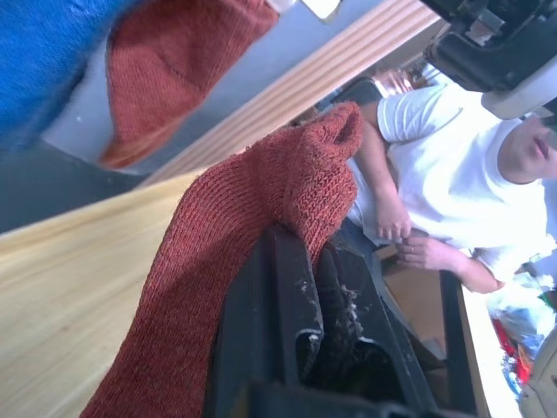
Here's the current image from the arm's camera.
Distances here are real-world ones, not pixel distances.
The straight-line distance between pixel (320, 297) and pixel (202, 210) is 0.046 m.
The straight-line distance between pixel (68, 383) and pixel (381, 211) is 0.786 m.
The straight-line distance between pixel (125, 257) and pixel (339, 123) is 0.283 m.
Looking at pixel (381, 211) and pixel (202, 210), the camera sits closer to pixel (202, 210).
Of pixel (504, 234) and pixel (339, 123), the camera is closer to pixel (339, 123).
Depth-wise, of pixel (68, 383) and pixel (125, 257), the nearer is pixel (68, 383).
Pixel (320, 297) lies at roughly 0.071 m from the camera.
